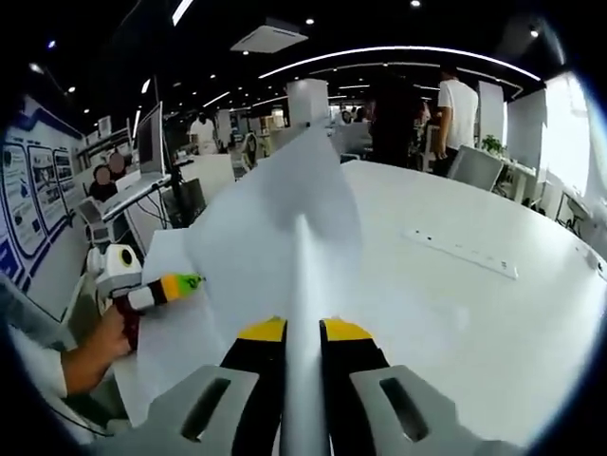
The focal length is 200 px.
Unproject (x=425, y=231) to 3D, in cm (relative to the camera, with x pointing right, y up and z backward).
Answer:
(27.7, -0.1, -39.6)

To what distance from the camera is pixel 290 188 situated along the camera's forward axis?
0.160 meters

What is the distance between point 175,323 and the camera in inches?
9.38

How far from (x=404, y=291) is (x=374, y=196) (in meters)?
0.374

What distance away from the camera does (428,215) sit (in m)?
0.458

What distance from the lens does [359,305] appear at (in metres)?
0.259

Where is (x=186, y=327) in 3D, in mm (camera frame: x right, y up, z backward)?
(-175, -144, -234)

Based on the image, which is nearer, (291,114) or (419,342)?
(419,342)

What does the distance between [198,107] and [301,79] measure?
3443 millimetres

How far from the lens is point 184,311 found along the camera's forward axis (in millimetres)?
258

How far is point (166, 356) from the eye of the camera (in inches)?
7.34

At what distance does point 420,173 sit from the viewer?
79.3 cm

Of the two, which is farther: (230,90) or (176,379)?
(230,90)

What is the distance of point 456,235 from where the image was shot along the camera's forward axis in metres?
0.368

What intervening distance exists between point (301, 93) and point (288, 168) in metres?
7.089

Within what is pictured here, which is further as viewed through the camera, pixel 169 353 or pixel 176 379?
pixel 169 353

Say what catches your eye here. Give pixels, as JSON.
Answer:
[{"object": "desk", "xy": [493, 313]}]

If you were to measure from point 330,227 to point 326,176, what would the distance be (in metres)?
0.040
